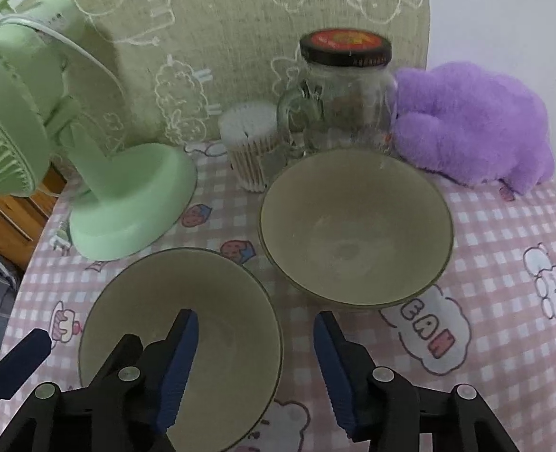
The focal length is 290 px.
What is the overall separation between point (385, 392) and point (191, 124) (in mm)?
358

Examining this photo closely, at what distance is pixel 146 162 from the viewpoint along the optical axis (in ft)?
1.034

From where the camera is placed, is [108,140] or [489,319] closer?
[489,319]

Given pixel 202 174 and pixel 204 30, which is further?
pixel 202 174

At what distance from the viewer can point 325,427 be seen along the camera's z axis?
6.29 inches

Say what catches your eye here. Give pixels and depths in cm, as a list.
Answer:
- pink checked desk (495, 251): 21.8 cm

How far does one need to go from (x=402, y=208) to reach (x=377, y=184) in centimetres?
2.6

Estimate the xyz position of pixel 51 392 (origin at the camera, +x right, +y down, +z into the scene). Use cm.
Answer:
(-6.4, 4.7, 5.4)

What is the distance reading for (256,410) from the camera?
11.7cm

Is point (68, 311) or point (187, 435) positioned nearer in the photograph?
point (187, 435)

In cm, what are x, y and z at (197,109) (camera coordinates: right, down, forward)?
(-9.6, -14.3, 32.8)

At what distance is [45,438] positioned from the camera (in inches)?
1.52

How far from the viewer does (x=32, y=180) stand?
154mm

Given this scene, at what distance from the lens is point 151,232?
270mm

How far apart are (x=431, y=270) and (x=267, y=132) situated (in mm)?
168

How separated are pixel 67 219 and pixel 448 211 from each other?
1.349ft

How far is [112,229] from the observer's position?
0.870 ft

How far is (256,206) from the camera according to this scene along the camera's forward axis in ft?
0.924
